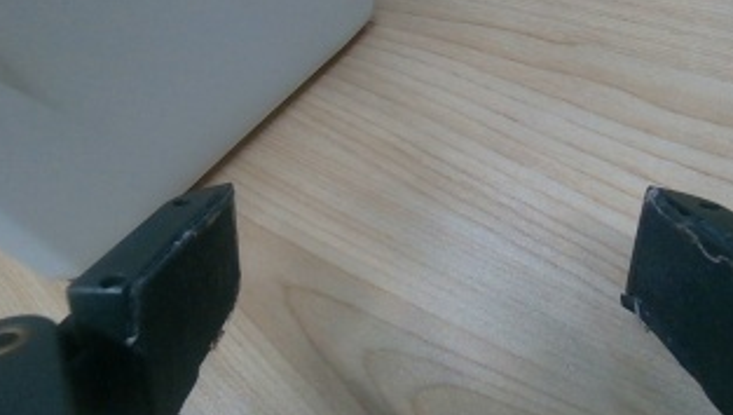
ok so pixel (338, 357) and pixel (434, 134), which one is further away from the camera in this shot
pixel (434, 134)

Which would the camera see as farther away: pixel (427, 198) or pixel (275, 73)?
pixel (275, 73)

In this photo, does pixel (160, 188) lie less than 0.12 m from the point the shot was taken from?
No

